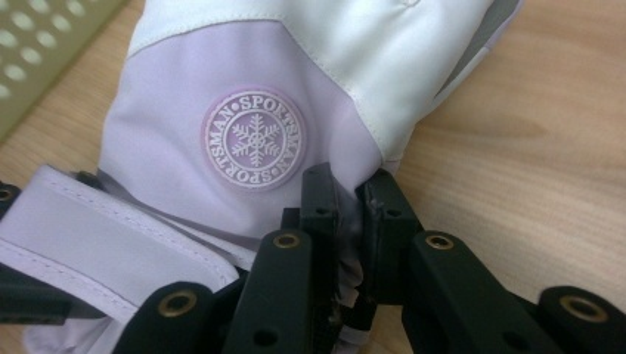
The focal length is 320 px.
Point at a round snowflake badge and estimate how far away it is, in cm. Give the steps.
Position in the image: (253, 136)
Endpoints: (203, 139), (303, 139)
Size in pixels = 303 - 203 = 100 px
True size: about 2.5 cm
Depth = focal length * true size / size in pixels = 320 * 2.5 / 100 = 8.0 cm
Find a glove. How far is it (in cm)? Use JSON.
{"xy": [275, 86], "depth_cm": 7.9}
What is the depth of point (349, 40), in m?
0.080
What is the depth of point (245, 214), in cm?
8.4
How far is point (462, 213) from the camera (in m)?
0.135
